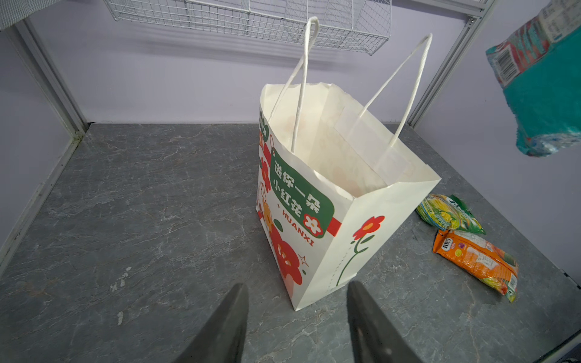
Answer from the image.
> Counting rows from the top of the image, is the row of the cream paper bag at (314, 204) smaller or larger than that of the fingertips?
smaller
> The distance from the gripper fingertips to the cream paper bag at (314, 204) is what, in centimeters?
about 10.6 cm
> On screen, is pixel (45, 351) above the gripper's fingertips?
no
